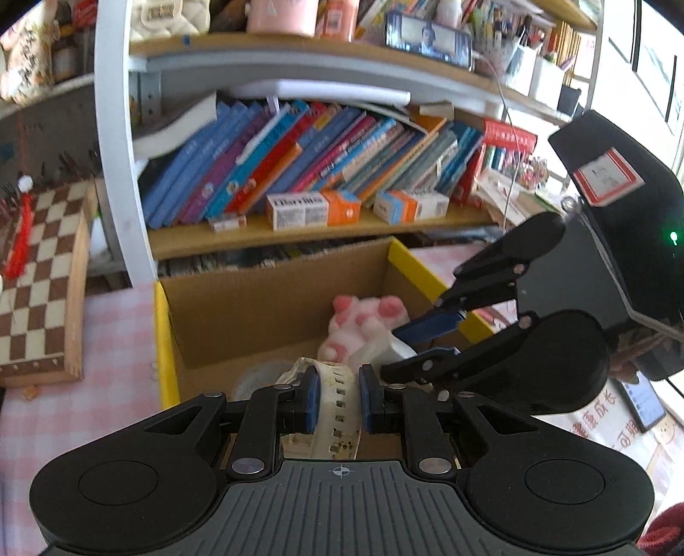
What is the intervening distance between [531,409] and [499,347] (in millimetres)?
37

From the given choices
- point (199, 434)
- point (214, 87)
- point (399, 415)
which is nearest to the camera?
point (199, 434)

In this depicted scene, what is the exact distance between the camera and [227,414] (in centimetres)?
8.7

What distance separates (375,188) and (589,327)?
19.32 inches

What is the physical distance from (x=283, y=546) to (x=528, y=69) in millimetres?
687

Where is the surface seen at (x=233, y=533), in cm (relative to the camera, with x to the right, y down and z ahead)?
(-1.8, 4.0, 4.0)

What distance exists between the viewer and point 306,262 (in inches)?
11.58

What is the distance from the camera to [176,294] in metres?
0.248

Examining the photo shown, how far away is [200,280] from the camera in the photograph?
0.253 metres

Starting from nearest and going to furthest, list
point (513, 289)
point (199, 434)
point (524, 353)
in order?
point (199, 434) < point (524, 353) < point (513, 289)

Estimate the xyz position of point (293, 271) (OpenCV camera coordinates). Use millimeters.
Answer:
(-46, -22, 293)

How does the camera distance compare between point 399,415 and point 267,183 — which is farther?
point 267,183

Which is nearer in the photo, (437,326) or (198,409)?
(198,409)

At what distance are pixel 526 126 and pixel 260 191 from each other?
2.550ft

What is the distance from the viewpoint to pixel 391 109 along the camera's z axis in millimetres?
490

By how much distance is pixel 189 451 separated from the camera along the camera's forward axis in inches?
2.38

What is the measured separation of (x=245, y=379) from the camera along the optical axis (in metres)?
0.266

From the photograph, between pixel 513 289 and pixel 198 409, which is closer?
pixel 198 409

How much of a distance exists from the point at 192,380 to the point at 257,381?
0.081 meters

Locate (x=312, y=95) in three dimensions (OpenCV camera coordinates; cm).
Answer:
(-3.6, -23.5, 32.1)

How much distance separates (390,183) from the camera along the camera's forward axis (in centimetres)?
56.1

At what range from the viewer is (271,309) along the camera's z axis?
12.08 inches

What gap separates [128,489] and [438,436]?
72mm
